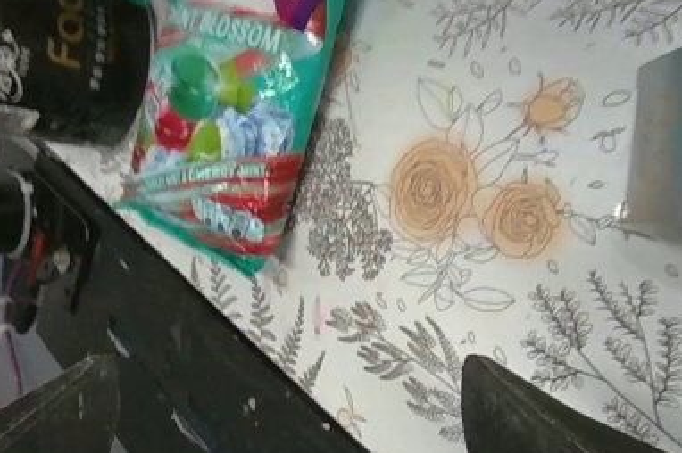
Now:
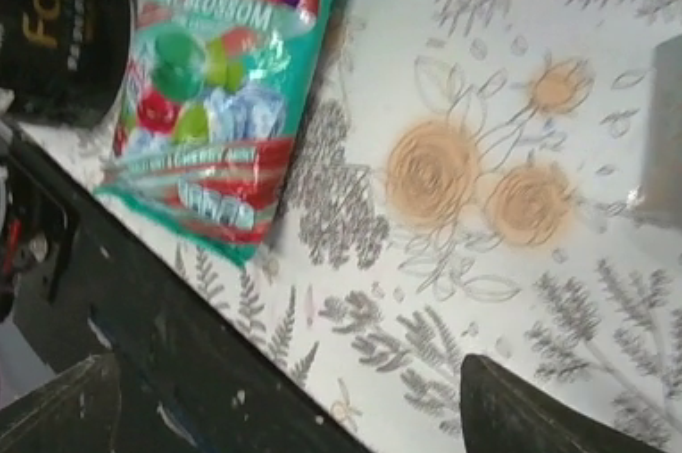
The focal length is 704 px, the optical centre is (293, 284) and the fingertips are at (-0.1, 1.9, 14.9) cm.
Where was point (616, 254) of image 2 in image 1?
[606, 265]
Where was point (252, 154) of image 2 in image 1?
[262, 170]
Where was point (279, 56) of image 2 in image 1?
[288, 76]
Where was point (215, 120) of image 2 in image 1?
[227, 137]
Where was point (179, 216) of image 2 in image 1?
[193, 229]
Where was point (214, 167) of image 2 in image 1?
[226, 182]
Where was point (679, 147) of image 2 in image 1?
[659, 162]
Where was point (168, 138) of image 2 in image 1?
[183, 155]
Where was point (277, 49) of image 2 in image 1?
[286, 70]
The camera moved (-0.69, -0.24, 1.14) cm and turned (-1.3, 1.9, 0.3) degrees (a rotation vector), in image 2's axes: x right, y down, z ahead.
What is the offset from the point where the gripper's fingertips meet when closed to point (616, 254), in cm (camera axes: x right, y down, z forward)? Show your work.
In image 1: (606, 265)
Lens distortion: small
Without the rotation = (606, 265) rotated by (1.3, -1.9, -0.3) degrees = (579, 248)
Disparity in x = 579 − 616 = -37 px
Pixels from centre = 579 − 293 = 286 px
Depth = (focal length × move right − pixels from centre × move ahead) ÷ disparity = (704 × (-0.69) − 286 × 1.14) ÷ (-37) = (-485.76 − 326.04) ÷ (-37) = -811.8 ÷ (-37) = 21.9 cm
Right of the camera = (x − centre x) × depth ÷ focal length = (616 − 293) × 21.9 ÷ 704 = 10.0 cm
Down from the camera = (y − centre y) × depth ÷ focal length = (254 − 284) × 21.9 ÷ 704 = -0.9 cm
From the fingertips = (right, down, depth) − fingertips = (10.0, -0.9, 21.9) − (-0.1, 1.9, 14.9) = (10.1, -2.8, 7.0) cm
Between the fingers? no
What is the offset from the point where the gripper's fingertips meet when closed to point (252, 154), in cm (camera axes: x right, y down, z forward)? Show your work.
In image 1: (262, 170)
Lens distortion: small
Without the rotation = (262, 170) rotated by (1.3, -1.9, -0.3) degrees = (238, 154)
Disparity in x = 238 − 252 = -14 px
Pixels from centre = 238 − 293 = -55 px
Depth = (focal length × move right − pixels from centre × move ahead) ÷ disparity = (704 × (-0.69) − (-55) × 1.14) ÷ (-14) = (-485.76 − (-62.7)) ÷ (-14) = -423.06 ÷ (-14) = 30.2 cm
Right of the camera = (x − centre x) × depth ÷ focal length = (252 − 293) × 30.2 ÷ 704 = -1.8 cm
Down from the camera = (y − centre y) × depth ÷ focal length = (154 − 284) × 30.2 ÷ 704 = -5.6 cm
From the fingertips = (right, down, depth) − fingertips = (-1.8, -5.6, 30.2) − (-0.1, 1.9, 14.9) = (-1.7, -7.5, 15.3) cm
Between the fingers? no
